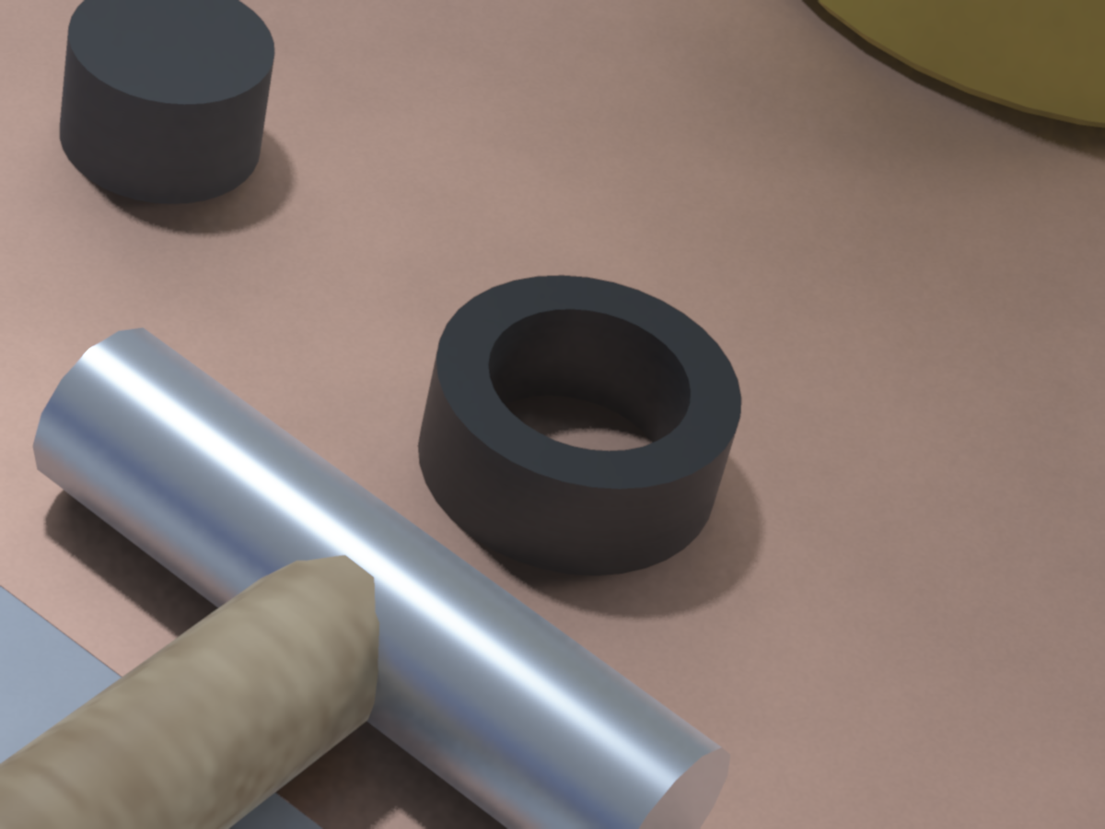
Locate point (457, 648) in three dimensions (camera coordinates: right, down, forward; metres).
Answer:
(-0.013, 0.032, 0.418)

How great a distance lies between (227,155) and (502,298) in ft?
0.200

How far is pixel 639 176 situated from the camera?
54.2cm

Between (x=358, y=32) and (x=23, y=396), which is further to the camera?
(x=358, y=32)

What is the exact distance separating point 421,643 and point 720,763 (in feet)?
0.145

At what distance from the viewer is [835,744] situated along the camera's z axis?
1.481 ft

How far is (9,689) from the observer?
43.1cm

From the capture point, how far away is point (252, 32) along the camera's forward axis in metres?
0.517

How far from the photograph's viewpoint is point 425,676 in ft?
1.370

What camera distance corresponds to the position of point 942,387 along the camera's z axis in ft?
1.690

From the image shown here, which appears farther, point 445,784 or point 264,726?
point 445,784

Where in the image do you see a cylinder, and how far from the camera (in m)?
[166,96], 0.500 m

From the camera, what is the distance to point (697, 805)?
42.1 centimetres

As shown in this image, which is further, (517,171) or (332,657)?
(517,171)

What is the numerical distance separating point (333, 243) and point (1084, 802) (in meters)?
0.157

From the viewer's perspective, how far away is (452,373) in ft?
1.532

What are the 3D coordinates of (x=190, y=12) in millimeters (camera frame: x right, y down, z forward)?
(-62, -68, 517)

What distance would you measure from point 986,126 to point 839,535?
12.0 cm
